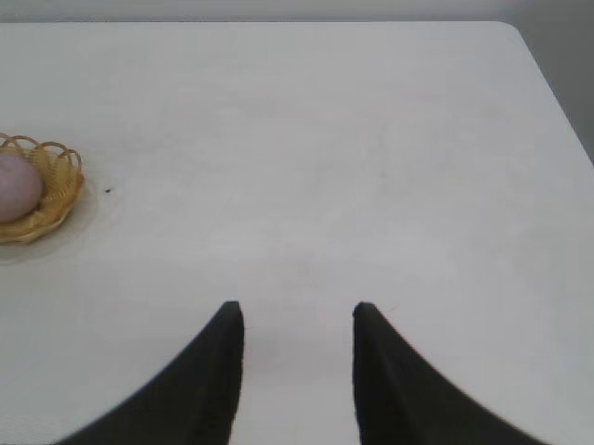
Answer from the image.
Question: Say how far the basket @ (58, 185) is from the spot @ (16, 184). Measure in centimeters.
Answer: approximately 3.6 centimetres

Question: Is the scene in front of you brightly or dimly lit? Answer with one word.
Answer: Brightly

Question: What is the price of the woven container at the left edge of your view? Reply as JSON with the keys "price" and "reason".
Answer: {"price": null, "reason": "The photo can't show what it costs."}

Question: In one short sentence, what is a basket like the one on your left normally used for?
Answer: It is normally used for holding or serving things such as fruit or bread.

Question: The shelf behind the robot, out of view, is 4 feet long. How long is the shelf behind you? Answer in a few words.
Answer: 4 feet long

